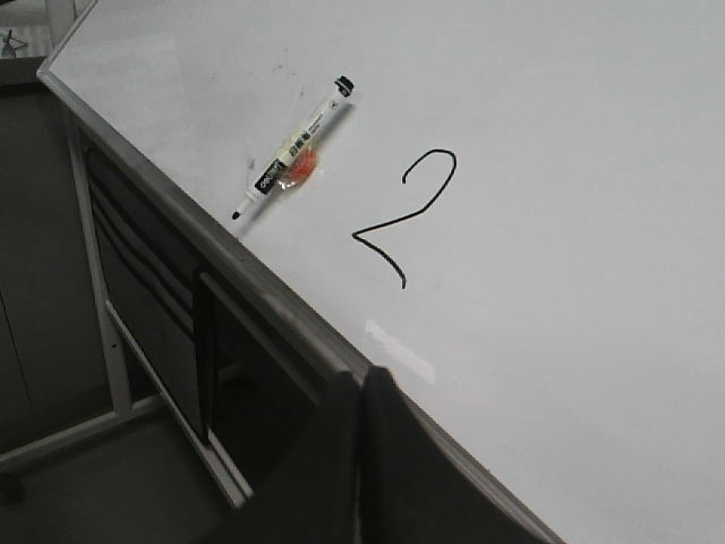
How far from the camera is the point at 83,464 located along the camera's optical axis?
1.241m

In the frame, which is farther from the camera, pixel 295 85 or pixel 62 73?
pixel 62 73

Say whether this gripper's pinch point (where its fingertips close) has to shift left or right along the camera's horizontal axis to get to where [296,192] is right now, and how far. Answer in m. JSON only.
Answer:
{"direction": "left", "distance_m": 0.055}

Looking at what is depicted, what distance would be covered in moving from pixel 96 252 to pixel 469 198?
90.2 centimetres

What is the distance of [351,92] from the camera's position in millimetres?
438

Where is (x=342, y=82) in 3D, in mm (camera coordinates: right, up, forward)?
(-18, 131, 410)

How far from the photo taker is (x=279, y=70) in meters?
0.500

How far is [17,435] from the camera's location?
3.939ft

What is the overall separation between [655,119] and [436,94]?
0.145 metres

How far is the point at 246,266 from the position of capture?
0.420 metres

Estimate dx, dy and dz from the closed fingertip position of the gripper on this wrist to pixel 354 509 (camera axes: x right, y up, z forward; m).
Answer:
(-0.002, 0.000, -0.047)

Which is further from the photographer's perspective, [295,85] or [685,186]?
[295,85]

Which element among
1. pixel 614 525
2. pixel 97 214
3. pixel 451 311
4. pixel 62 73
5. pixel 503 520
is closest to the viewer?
pixel 503 520

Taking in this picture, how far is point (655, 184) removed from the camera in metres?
0.286

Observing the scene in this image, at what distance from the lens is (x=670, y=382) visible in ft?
0.818

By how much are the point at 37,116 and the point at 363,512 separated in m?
1.020

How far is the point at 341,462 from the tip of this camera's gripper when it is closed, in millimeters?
39

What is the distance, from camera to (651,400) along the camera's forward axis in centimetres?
25.0

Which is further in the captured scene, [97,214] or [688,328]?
[97,214]

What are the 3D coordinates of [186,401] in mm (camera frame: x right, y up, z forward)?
(-260, -203, 802)

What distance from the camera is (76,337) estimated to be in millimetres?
1161

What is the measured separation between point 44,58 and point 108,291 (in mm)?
426

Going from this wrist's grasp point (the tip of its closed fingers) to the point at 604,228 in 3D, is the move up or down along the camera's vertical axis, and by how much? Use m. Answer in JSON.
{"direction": "up", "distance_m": 0.049}

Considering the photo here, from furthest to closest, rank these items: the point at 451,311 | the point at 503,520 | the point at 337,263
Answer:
the point at 337,263 → the point at 451,311 → the point at 503,520

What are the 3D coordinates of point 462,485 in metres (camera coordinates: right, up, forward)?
(0.013, -0.030, 0.074)

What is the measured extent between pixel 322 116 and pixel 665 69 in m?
0.225

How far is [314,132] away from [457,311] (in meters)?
0.185
